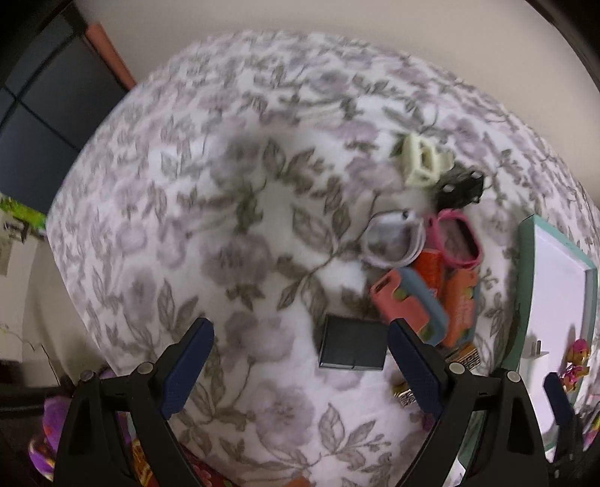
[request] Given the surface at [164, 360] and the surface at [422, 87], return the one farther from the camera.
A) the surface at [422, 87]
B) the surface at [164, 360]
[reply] A
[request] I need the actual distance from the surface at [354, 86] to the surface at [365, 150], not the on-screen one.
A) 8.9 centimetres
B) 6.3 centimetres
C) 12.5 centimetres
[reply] C
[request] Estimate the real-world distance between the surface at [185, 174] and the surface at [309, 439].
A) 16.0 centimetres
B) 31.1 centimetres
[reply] B
